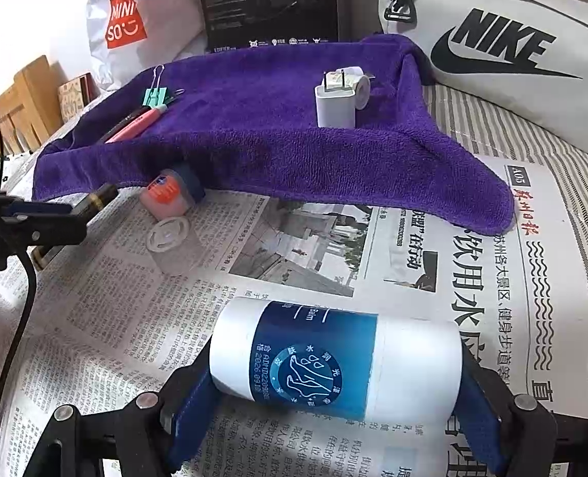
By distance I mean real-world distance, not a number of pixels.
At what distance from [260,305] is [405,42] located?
11.35 inches

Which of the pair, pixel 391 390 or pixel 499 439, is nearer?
pixel 499 439

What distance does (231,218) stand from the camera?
6.97 inches

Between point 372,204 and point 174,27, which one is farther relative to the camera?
point 174,27

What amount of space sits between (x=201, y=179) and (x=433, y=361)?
16.7 cm

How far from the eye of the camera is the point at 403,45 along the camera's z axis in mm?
251

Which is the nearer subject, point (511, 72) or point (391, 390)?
point (391, 390)

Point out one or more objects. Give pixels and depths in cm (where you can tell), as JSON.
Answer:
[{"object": "white-and-blue balm bottle", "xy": [329, 357], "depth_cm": 8.2}, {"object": "newspaper", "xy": [277, 275], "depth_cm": 14.5}, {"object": "clear cap", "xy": [169, 233]}]

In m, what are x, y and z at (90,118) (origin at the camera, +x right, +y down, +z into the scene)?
(-0.227, -0.131, 0.275)

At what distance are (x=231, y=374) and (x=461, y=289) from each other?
0.330 feet

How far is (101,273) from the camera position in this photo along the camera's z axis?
0.534 ft

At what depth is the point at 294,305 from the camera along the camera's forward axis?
9.8cm

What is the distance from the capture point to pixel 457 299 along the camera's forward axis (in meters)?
0.12

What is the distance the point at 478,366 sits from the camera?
0.260 feet

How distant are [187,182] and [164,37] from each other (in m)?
0.37

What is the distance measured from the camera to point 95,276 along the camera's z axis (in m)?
0.16

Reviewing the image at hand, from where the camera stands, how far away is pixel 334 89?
0.670 feet

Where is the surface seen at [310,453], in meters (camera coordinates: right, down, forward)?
(0.003, 0.071, 0.087)
